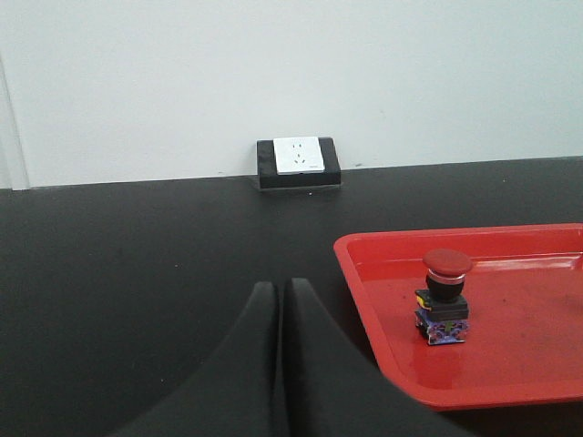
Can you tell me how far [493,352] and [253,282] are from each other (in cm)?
24.3

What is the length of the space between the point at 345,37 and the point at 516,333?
1.925 feet

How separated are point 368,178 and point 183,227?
14.41 inches

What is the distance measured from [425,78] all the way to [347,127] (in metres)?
0.170

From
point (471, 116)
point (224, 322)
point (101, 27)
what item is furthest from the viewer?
point (471, 116)

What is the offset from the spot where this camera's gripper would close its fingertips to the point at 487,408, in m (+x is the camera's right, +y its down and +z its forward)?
(0.147, 0.119, 0.203)

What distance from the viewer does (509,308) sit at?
1.427ft

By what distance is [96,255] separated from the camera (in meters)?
0.578

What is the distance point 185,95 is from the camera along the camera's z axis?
2.684ft

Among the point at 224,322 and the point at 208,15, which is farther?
the point at 208,15

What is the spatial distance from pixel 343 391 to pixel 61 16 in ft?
2.764

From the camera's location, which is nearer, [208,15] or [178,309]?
[178,309]

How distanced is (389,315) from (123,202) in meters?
0.506

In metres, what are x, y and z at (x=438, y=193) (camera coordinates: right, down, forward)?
(0.262, -0.010, 0.754)

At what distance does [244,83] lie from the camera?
2.694ft

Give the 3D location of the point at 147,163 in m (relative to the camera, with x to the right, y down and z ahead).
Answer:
(-0.257, -0.069, 0.857)

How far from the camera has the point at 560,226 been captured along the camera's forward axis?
1.771ft

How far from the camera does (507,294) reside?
18.03 inches

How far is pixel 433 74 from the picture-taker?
2.792ft

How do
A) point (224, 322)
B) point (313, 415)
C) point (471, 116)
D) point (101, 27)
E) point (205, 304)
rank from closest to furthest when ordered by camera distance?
point (313, 415), point (224, 322), point (205, 304), point (101, 27), point (471, 116)

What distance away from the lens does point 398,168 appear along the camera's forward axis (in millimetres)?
892

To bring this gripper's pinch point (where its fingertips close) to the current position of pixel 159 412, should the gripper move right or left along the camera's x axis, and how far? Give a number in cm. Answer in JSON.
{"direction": "left", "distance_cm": 1.7}

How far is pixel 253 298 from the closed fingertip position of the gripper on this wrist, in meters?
0.016

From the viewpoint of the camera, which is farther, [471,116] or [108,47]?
[471,116]

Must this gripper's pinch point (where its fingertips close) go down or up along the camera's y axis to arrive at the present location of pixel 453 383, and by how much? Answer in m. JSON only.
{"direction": "down", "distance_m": 0.111}

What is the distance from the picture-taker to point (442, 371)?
1.178 ft

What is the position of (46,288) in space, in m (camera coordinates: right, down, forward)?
(-0.263, 0.099, 0.506)
